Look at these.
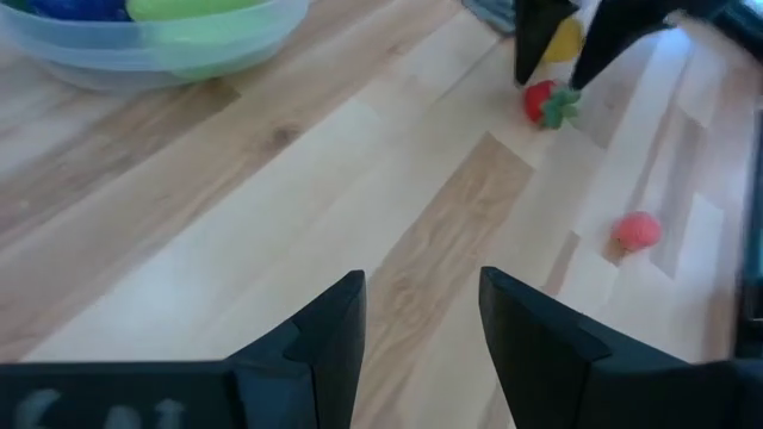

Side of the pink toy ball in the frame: right.
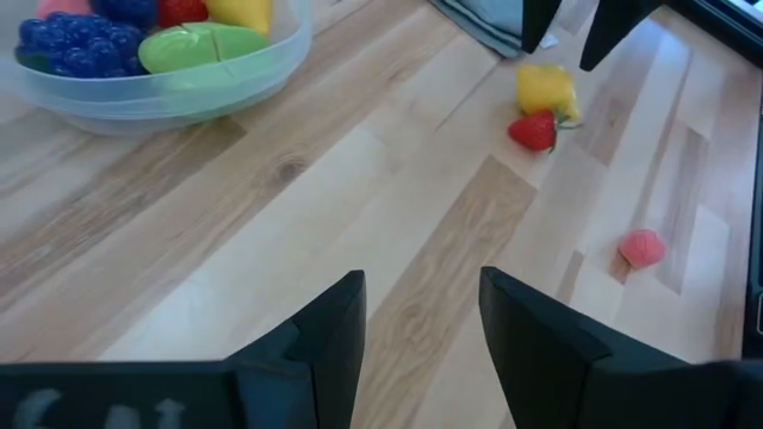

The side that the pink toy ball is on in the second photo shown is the right.
